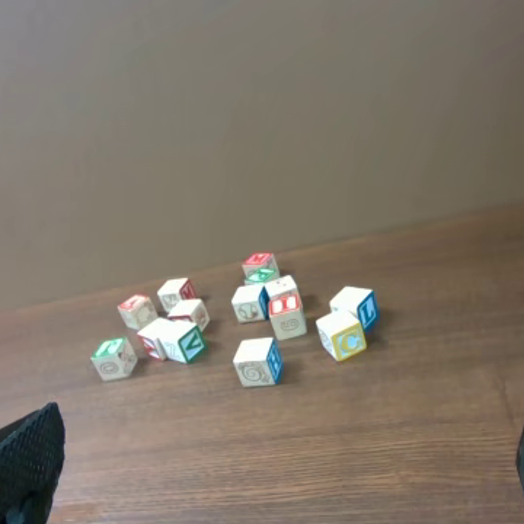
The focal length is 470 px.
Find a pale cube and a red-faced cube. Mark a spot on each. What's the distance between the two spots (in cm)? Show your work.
Pale cube: at (258, 357), depth ≈ 39.3 cm
Red-faced cube: at (287, 318), depth ≈ 44.8 cm
Offset in the image plane ≈ 3.5 cm
Depth offset = 44.8 − 39.3 = 5.5 cm
Total distance = √(offset in the image plane² + depth offset²) = √(3.5² + 5.5²) = 6.5 cm
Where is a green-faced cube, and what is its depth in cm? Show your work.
Location: (112, 357)
Edges: (107, 340), (120, 377)
Span in the image = √((120 − 107)² + (377 − 340)²) = 39 px
True span ≈ 4.0 cm
Distance = focal length × true span ÷ span in the image = 470 × 4.0 ÷ 39 = 48.2 cm
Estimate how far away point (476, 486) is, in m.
0.272
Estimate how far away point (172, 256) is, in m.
0.673
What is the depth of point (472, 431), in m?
0.306
